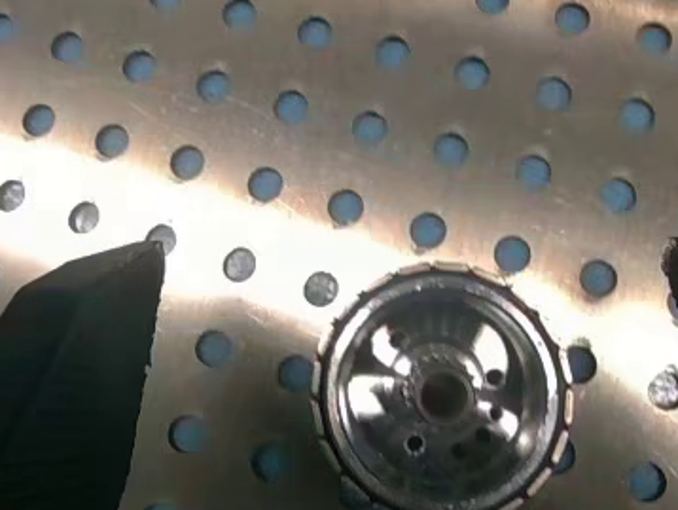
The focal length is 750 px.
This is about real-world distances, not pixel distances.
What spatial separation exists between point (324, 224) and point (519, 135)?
0.045 meters

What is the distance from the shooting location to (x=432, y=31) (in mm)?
162

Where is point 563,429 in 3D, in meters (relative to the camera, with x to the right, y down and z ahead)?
(0.037, 0.029, 0.129)

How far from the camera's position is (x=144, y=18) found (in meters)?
0.164

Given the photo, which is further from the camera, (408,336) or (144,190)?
(144,190)

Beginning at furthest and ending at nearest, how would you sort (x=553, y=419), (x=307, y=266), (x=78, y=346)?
(x=307, y=266)
(x=553, y=419)
(x=78, y=346)

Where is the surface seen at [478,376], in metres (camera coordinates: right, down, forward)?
(0.023, 0.020, 0.130)

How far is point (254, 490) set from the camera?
5.85 inches

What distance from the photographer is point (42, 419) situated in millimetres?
67

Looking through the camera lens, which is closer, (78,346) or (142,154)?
(78,346)

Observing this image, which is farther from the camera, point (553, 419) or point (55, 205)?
point (55, 205)

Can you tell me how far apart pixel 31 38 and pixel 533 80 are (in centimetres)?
11.2

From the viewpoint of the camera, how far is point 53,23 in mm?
165

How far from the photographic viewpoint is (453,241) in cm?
15.5

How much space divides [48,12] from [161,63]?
30 millimetres

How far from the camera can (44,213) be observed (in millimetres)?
159

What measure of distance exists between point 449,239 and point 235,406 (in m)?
0.054

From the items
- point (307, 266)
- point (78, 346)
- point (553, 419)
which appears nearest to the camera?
point (78, 346)

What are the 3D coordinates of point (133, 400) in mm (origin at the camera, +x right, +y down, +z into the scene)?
(-25, 17, 91)

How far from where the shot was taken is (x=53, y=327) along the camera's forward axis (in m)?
0.074

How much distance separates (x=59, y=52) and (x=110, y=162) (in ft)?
0.096

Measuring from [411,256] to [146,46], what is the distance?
0.245 ft

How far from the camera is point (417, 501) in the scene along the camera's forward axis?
0.129 meters
